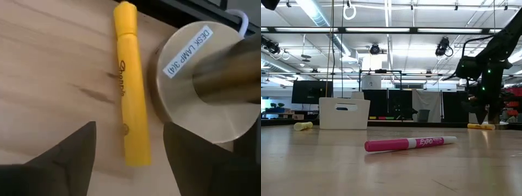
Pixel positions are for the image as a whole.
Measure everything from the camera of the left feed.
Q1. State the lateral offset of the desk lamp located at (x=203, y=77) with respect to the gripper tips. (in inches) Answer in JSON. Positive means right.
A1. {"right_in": 2.1}

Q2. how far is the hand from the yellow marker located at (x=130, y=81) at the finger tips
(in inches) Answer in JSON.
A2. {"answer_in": 1.4}

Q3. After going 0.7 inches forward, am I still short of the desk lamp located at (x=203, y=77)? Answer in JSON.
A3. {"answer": true}

